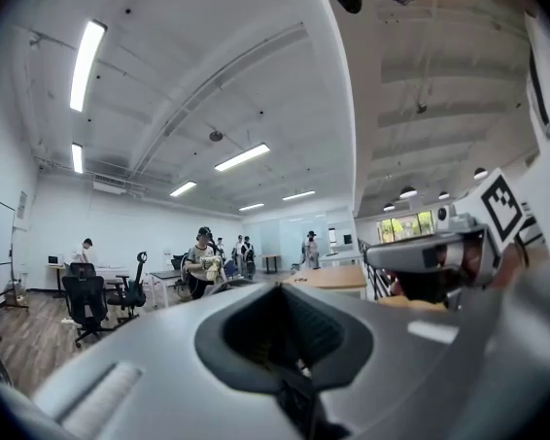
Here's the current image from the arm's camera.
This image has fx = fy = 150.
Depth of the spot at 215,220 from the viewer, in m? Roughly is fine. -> Roughly 6.1 m
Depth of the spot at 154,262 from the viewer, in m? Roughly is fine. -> Roughly 3.9 m
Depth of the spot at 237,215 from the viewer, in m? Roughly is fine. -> Roughly 6.6 m
